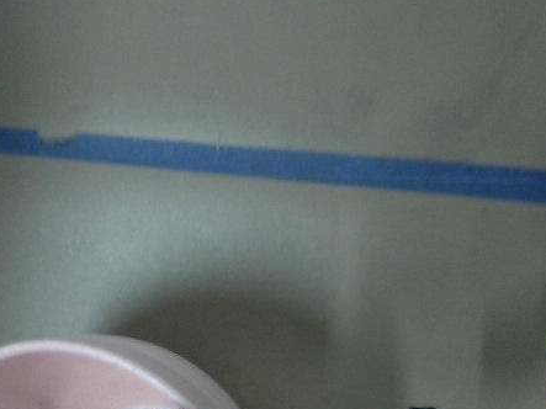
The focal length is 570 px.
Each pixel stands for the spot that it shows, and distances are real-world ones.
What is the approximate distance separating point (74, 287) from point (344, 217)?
0.348 ft

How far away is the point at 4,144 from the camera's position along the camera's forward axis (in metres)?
0.218

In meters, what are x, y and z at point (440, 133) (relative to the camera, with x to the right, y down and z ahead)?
(0.052, -0.022, 0.180)

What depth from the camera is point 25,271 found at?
219mm

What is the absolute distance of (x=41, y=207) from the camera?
21.6 cm

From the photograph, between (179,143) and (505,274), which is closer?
(505,274)

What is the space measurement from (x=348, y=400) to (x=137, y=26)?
0.487 ft

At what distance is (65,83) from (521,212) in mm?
162

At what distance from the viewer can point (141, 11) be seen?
0.201m

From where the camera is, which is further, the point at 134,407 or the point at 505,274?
the point at 134,407

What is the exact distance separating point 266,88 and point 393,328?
0.294 ft

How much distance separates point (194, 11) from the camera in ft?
0.645

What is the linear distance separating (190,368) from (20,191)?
95mm

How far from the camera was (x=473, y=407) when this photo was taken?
0.183 metres

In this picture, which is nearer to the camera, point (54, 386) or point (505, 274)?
point (505, 274)

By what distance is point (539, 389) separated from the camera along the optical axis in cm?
17.8

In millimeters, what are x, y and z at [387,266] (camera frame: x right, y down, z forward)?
(37, 20, 186)

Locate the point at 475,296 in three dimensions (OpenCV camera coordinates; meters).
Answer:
(0.063, 0.029, 0.180)

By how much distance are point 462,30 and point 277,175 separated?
0.072 m

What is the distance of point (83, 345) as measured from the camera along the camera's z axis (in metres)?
0.157

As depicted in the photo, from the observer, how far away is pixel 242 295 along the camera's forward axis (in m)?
0.199
